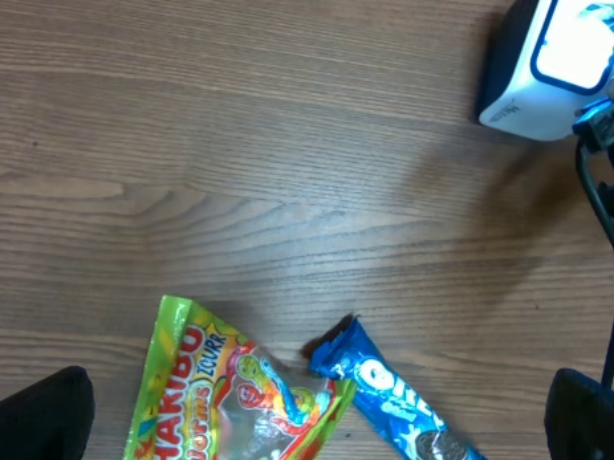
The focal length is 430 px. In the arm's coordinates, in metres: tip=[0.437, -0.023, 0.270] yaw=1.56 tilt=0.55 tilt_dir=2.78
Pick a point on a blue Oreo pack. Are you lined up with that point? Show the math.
Blue Oreo pack: pixel (407, 423)
Where the gripper would land: (244, 298)
Offset right in the picture ≈ 0.132 m
Offset up in the picture ≈ -0.101 m
Picture right, in the arm's axes = (cos(yaw), sin(yaw)) = (cos(1.56), sin(1.56)) = (0.011, 1.000)
Picture up, in the arm's axes = (-sin(yaw), cos(yaw)) = (-1.000, 0.011)
Move = offset right · picture right + offset up · picture up = 0.132 · (0.011, 1.000) + (-0.101) · (-1.000, 0.011) = (0.102, 0.131) m
Target = tip + move = (0.437, -0.023) + (0.102, 0.131) = (0.539, 0.108) m
Length of the move = √(0.102² + 0.131²) = 0.166 m
Lined up (within 0.02 m)? 0.166 ≥ 0.02, so no
